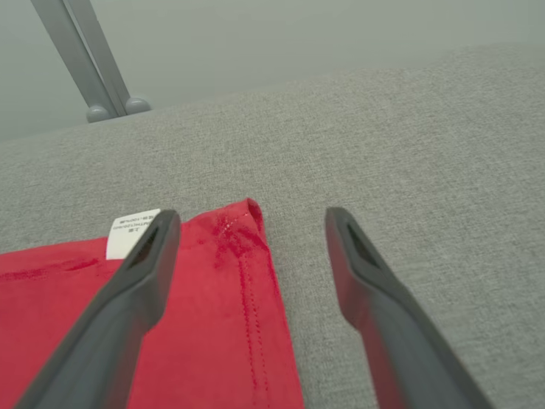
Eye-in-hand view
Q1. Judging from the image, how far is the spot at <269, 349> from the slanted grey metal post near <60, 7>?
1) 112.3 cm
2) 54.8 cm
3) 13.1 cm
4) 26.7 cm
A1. 2

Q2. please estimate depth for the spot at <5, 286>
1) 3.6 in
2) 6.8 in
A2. 2

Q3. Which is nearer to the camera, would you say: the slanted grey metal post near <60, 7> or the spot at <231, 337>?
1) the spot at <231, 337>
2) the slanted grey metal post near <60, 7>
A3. 1

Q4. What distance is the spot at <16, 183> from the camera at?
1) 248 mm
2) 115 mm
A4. 1

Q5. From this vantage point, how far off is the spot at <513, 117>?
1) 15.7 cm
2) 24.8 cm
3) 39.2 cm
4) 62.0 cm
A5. 2

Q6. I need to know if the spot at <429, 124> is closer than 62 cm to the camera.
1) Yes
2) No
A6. 1

